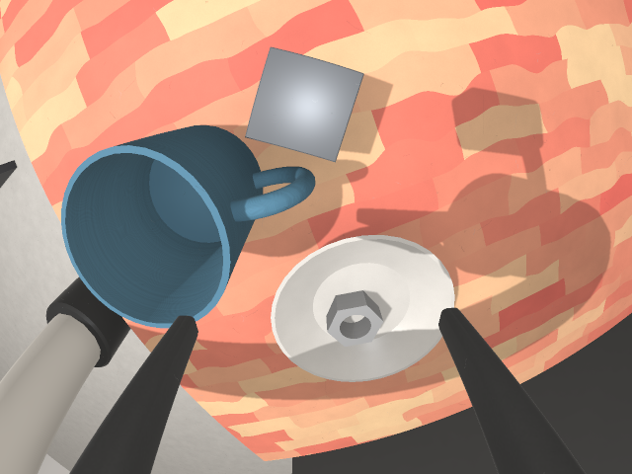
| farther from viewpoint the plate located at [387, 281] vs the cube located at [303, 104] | plate |
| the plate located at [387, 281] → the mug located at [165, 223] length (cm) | 17.8 |
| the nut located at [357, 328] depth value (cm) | 24.9 |
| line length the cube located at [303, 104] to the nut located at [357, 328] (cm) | 18.0 |
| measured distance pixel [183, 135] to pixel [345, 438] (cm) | 38.8 |
